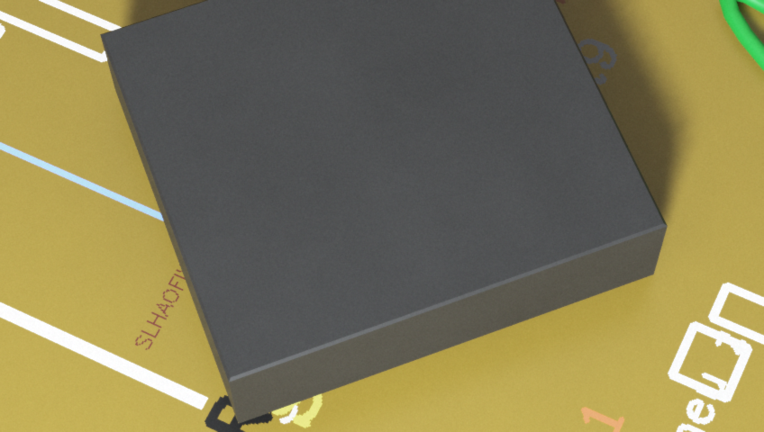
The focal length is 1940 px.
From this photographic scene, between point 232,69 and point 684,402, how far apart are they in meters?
0.160

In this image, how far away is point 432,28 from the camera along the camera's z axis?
56.2 centimetres

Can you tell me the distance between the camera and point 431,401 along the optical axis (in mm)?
548

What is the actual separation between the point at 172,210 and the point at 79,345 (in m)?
0.052

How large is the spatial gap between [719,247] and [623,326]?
38 mm

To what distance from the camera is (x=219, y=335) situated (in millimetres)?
521

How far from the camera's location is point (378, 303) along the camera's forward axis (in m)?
0.525

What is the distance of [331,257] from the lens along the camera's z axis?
53.1 cm

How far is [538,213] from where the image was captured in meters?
0.536

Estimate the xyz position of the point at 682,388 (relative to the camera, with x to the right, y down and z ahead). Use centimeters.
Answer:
(8.5, 4.9, 54.9)

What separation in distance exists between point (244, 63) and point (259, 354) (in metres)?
0.090

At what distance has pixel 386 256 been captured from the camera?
53.1 cm

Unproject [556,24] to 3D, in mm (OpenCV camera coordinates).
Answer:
(51, -56, 562)

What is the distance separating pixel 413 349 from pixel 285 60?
91 mm

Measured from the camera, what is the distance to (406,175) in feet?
1.777

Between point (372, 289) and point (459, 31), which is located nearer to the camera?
point (372, 289)

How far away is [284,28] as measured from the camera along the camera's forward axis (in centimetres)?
56.3

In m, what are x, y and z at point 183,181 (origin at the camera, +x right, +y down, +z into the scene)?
(-0.055, -0.010, 0.541)

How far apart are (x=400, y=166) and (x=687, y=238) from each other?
91 mm
